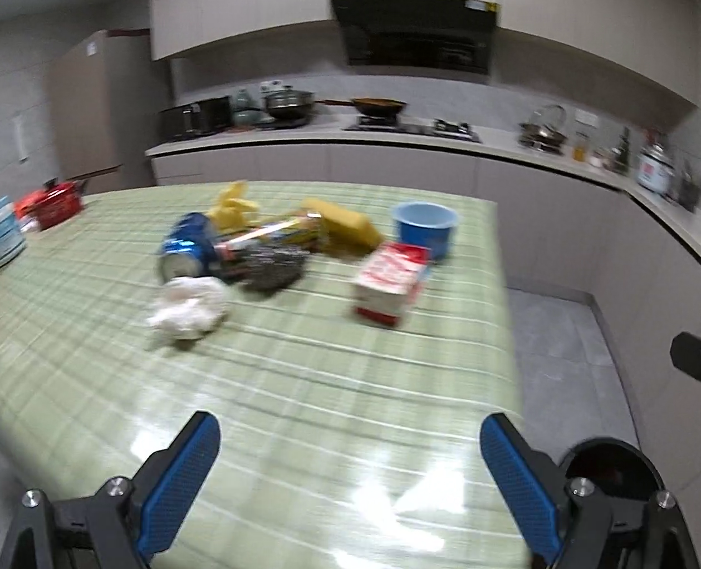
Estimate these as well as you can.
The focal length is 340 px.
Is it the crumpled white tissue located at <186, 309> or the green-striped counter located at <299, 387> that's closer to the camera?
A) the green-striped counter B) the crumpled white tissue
A)

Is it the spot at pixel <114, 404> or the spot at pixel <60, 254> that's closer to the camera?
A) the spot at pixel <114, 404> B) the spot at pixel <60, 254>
A)

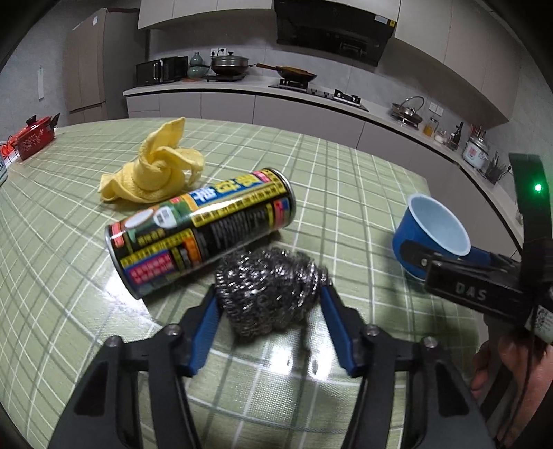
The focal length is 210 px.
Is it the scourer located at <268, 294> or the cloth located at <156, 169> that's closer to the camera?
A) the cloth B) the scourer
B)

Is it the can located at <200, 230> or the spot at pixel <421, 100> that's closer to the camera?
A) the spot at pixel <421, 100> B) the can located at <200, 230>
B)

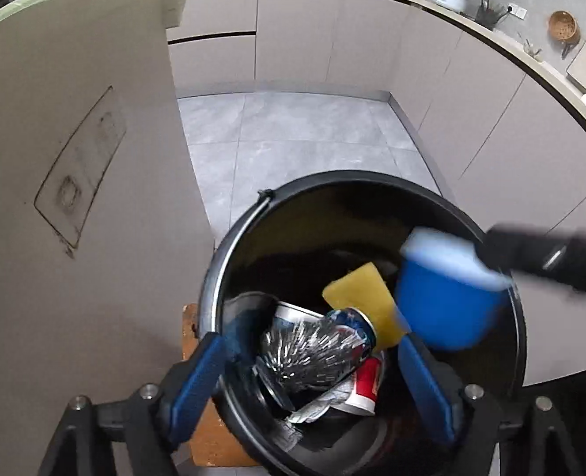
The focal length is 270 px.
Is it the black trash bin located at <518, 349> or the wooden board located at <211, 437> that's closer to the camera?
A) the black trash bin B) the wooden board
A)

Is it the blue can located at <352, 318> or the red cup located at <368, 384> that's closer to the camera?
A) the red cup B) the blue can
B)

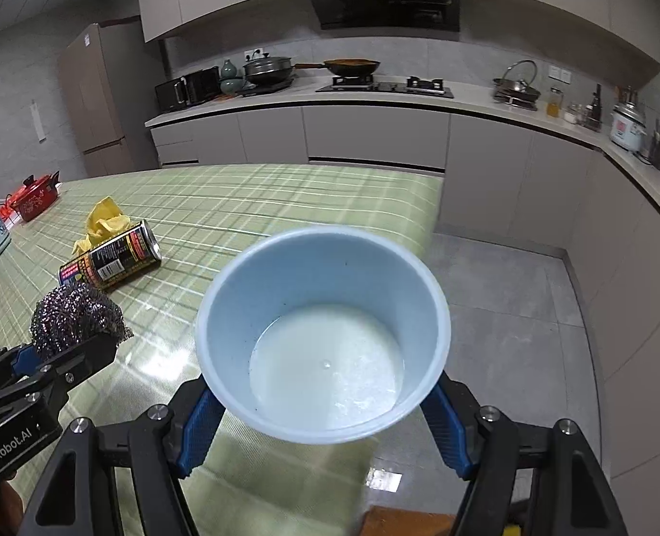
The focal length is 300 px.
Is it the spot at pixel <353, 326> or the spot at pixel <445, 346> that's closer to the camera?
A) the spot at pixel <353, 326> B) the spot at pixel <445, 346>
B)

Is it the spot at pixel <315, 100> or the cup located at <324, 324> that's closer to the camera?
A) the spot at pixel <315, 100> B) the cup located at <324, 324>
B)

